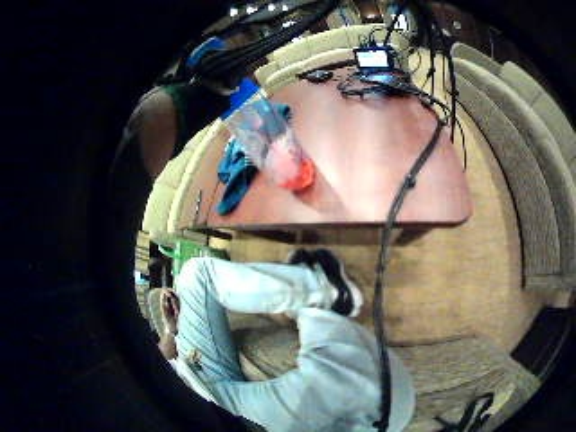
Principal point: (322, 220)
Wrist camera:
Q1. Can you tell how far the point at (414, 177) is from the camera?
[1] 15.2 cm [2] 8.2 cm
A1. [1] 15.2 cm

